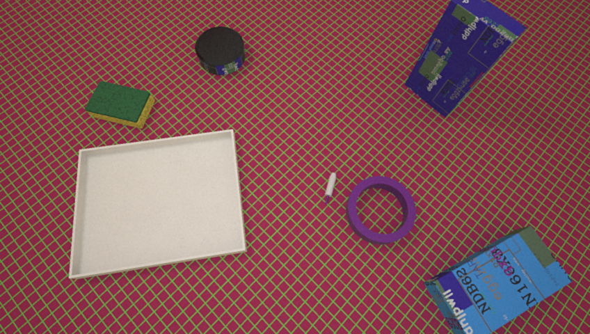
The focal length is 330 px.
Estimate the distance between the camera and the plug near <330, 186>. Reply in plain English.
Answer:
About 50.7 cm from the camera.
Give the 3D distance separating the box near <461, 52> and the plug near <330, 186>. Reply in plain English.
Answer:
About 26.4 cm, straight-line.
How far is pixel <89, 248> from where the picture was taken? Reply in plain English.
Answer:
Maybe 47.5 cm.
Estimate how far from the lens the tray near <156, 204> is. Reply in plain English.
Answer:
It's roughly 50.0 cm from the lens.
